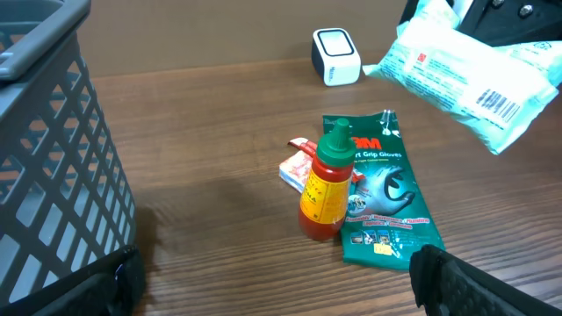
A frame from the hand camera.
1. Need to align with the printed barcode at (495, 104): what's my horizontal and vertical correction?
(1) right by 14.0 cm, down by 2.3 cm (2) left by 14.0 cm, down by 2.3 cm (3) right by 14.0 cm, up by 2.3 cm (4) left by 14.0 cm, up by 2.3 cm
3
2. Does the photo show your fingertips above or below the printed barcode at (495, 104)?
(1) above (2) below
2
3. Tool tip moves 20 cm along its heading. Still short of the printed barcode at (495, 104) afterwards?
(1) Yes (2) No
2
